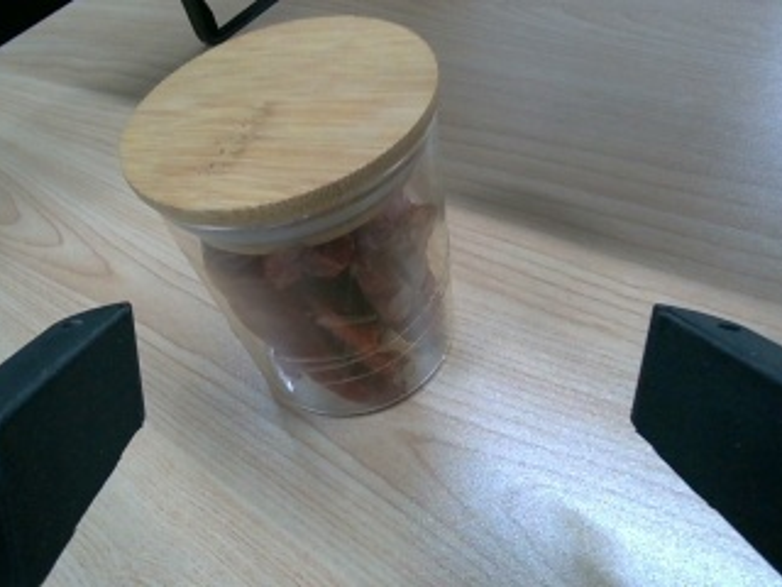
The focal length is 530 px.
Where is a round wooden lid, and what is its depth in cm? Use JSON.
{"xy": [272, 128], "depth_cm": 8.3}
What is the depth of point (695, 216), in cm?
13.8
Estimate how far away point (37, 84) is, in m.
0.296
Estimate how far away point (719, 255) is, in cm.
12.9
